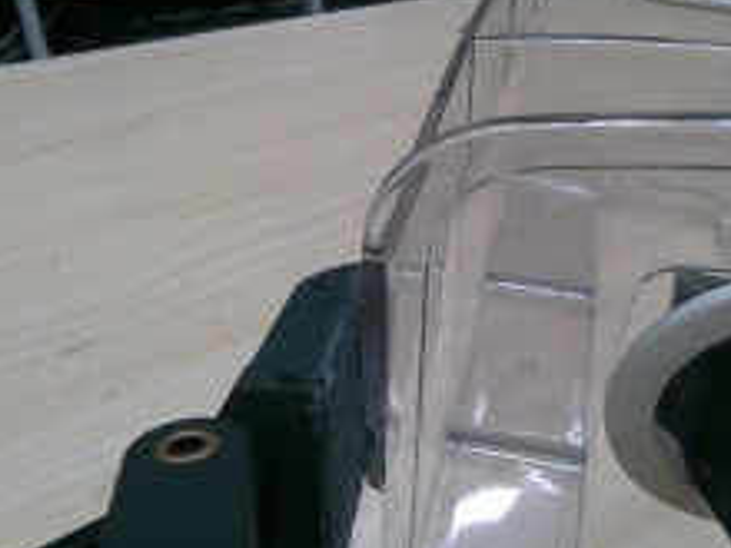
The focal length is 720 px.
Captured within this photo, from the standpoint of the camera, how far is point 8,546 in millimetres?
200

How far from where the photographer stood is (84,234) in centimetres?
31.2

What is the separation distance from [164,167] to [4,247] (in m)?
0.079

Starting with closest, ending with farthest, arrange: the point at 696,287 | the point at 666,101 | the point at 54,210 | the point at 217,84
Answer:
the point at 696,287
the point at 666,101
the point at 54,210
the point at 217,84

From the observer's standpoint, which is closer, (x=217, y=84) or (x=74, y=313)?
(x=74, y=313)

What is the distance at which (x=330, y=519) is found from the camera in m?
0.078

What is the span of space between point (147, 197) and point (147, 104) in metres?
0.096

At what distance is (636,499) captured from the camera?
0.203 meters

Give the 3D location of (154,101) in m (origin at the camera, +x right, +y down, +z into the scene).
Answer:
(-0.114, -0.095, 0.412)

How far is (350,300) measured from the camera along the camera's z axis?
0.094m

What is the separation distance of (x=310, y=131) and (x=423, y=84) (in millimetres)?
88

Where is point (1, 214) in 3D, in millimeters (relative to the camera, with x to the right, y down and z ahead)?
(-151, -25, 324)

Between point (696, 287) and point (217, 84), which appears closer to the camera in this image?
point (696, 287)

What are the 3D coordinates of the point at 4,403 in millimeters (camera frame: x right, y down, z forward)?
(-111, 40, 239)

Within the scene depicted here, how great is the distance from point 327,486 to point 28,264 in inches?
9.99

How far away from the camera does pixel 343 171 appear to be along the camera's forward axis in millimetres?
353

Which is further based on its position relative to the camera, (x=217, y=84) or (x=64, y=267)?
(x=217, y=84)

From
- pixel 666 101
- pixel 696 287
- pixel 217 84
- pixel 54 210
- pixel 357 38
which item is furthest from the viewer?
pixel 357 38

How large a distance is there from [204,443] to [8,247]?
10.44 inches

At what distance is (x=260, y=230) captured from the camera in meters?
0.313

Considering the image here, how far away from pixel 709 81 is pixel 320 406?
212mm

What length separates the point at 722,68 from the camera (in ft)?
0.743

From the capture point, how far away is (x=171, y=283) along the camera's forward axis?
0.285 m
